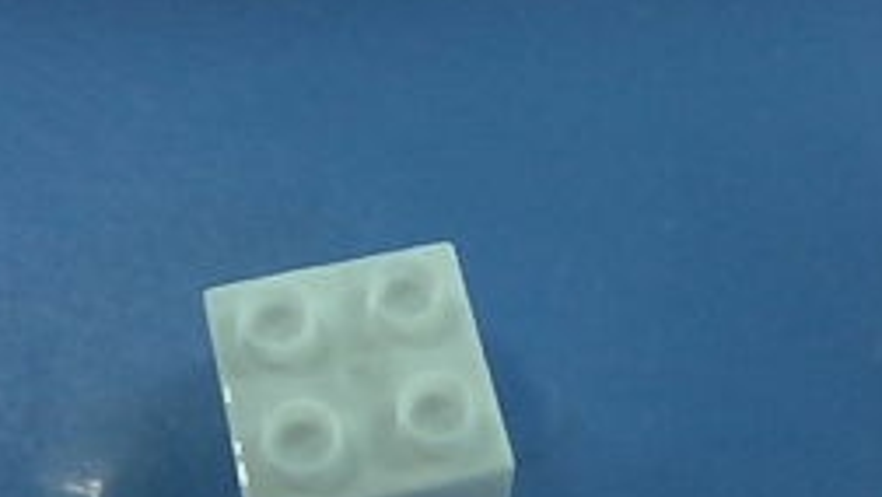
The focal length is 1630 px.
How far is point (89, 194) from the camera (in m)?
0.231
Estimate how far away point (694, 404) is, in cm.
22.2
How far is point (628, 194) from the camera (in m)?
0.238
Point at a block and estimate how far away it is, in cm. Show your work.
Location: (358, 386)
Edge pixels: (231, 434), (487, 377)
Apparent size = sqrt((487 - 231)^2 + (434 - 377)^2) = 262 px
Actual size: about 3.1 cm
Depth = focal length * actual size / apparent size = 1630 * 3.1 / 262 = 19.3 cm
